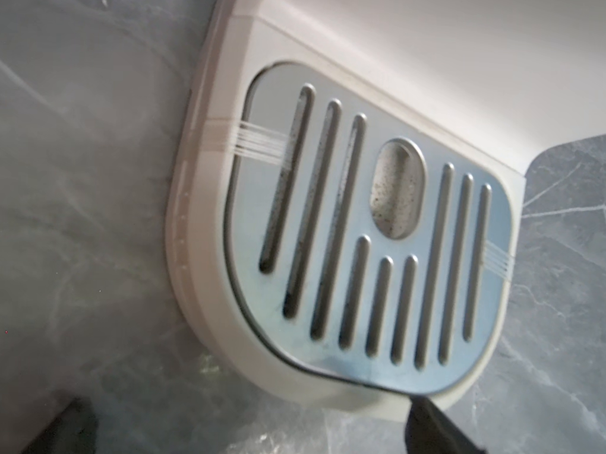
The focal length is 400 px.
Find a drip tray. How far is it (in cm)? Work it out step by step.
Location: (370, 225)
Endpoints: (336, 377), (394, 117)
Size in the image = sqrt((394 - 336)^2 + (377 - 117)^2) = 266 px
True size: about 7.2 cm
Distance = focal length * true size / size in the image = 400 * 7.2 / 266 = 10.8 cm
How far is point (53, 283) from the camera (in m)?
0.10
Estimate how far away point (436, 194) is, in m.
0.13
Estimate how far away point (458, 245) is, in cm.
13.1
